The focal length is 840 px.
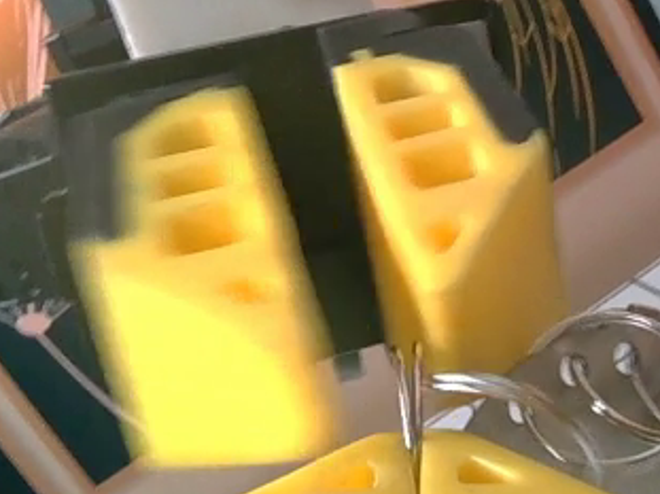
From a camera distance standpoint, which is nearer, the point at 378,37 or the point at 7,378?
the point at 378,37

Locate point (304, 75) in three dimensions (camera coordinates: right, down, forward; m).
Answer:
(-0.005, -0.033, 0.160)

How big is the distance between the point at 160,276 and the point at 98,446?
30.30 inches

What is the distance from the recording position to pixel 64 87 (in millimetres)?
157

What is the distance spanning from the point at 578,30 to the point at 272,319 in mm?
795

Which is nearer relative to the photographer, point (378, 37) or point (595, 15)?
point (378, 37)

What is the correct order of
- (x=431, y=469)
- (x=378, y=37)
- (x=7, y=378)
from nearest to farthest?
(x=431, y=469)
(x=378, y=37)
(x=7, y=378)

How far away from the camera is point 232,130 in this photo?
134 millimetres

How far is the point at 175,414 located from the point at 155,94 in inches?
2.55

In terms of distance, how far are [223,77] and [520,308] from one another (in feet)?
0.255

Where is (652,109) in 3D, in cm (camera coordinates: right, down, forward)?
(33.7, -14.4, 84.3)

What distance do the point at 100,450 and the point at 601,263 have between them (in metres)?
0.532

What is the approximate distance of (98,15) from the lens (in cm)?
24.1

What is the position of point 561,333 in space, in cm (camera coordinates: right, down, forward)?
(3.3, 1.2, 11.9)

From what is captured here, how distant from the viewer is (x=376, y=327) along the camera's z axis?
0.583 feet

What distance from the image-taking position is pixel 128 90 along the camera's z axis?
15.8cm

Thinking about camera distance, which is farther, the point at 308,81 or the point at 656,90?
the point at 656,90

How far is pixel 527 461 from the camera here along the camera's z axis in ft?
0.270

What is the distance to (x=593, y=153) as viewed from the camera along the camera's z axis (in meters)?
0.845

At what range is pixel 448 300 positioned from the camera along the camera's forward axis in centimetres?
9.8

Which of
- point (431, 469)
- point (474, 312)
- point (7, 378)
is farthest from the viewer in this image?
point (7, 378)

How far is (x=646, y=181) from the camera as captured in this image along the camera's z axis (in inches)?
33.80

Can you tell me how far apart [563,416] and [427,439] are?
0.114 feet
